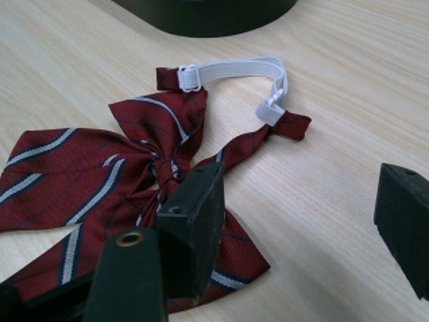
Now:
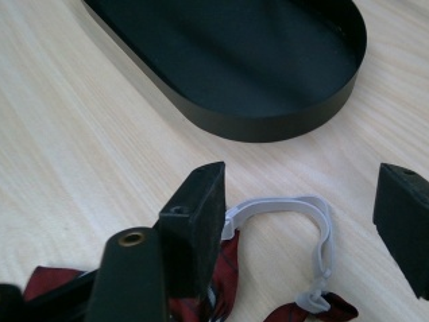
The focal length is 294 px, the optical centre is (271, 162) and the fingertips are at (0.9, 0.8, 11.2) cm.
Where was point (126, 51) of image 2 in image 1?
out of view
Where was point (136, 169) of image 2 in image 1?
[114, 65]
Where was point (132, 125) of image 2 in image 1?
[108, 38]
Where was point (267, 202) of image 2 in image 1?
[229, 64]
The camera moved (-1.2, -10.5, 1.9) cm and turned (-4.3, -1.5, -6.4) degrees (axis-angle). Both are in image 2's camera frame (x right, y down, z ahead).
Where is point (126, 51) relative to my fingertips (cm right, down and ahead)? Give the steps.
Same point in image 1: out of view, so can't triangulate
Depth by eye ≈ 23.0 cm
Right of the camera ≈ -11.5 cm
Down from the camera ≈ -8.8 cm
From the fingertips = (right, down, depth) - fingertips = (-11.5, -8.8, 23.0) - (0.9, 0.8, 11.2) = (-12.4, -9.6, 11.8) cm
Between the fingers? no
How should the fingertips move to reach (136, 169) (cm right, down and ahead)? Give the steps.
Same point in image 1: (114, 65)
Lens distortion: small
Without the rotation = (114, 65) rotated by (4.3, 1.5, 6.4) degrees = (132, 24)
Shift in y = 24 - 169 = -145 px
Pixels from centre = 24 - 162 = -138 px
Depth = (focal length · move down - pixels from centre · move ahead) / shift = (294 · (-10.5) - (-138) · 1.9) / (-145) = (-3087 - (-262.2)) / (-145) = -2824.8 / (-145) = 19.5 cm
Right of the camera = (x - centre x) · depth / focal length = (136 - 271) · 19.5 / 294 = -9.0 cm
Down from the camera = (y - centre y) · depth / focal length = (169 - 162) · 19.5 / 294 = 0.5 cm
From the fingertips = (right, down, depth) - fingertips = (-9.0, 0.5, 19.5) - (0.9, 0.8, 11.2) = (-9.9, -0.3, 8.3) cm
Between the fingers? no
